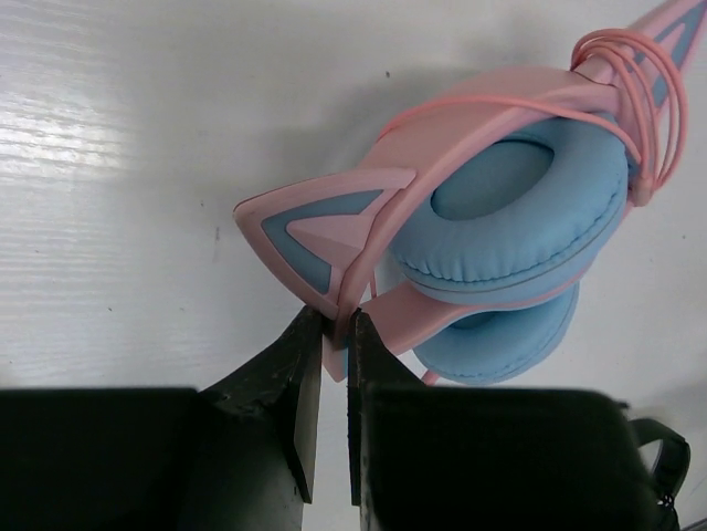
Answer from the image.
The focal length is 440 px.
Prompt: From the camera, how far is the surface at (170, 170) (centimeters)? Round it.
Response: 18

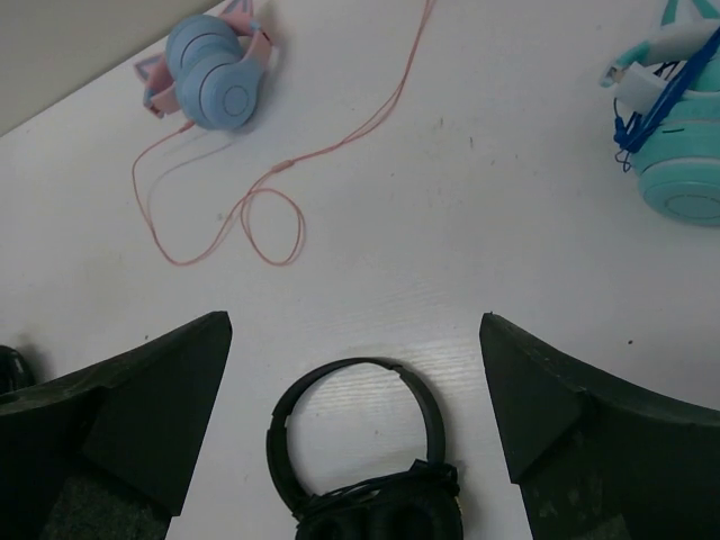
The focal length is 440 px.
Prompt: From the camera, how far is the surface at (633, 289) (centimeters)? Round it.
Response: 32

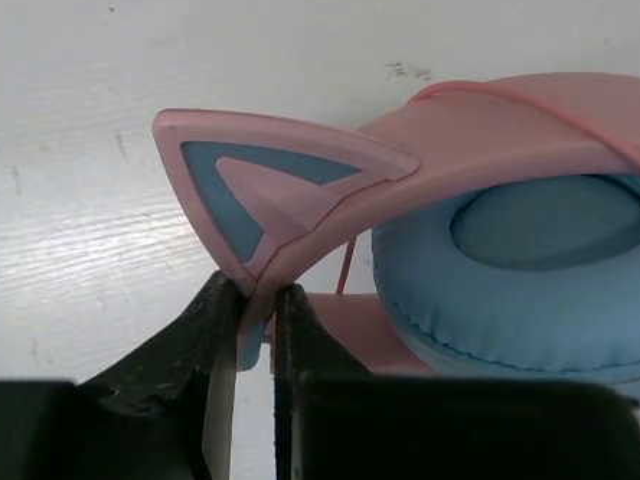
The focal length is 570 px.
Prompt: From the camera, how far is the surface at (369, 326) (centimeters)? Round it.
Response: 16

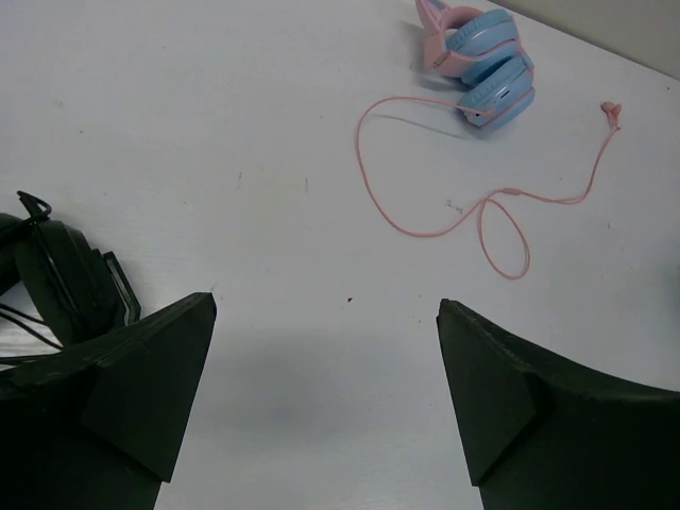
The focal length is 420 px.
Prompt: From the camera, how far is the surface at (184, 68) (centimeters)? Round it.
Response: 38

